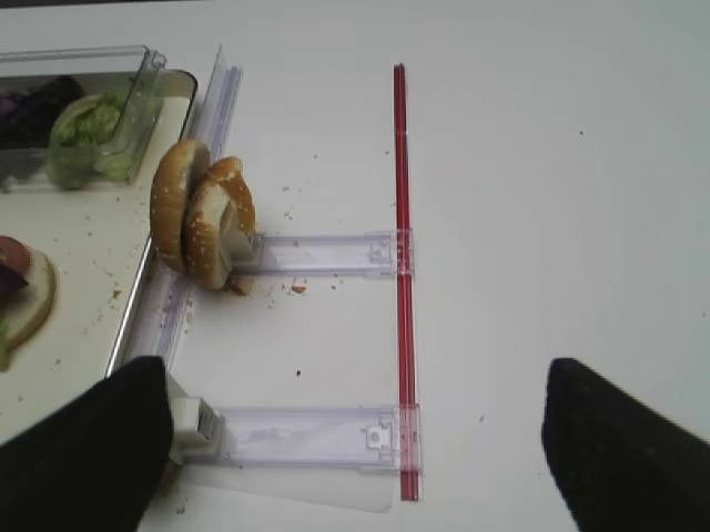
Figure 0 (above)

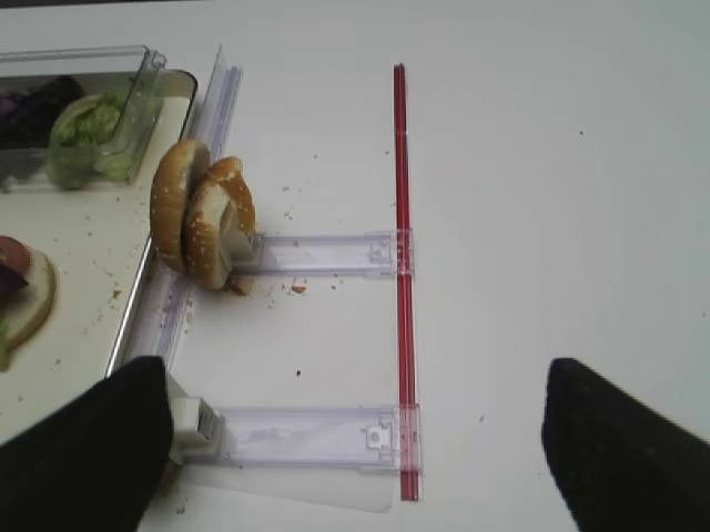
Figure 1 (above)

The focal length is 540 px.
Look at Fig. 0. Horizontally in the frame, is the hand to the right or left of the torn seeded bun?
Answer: right
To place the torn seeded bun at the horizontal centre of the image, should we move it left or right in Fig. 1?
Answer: right
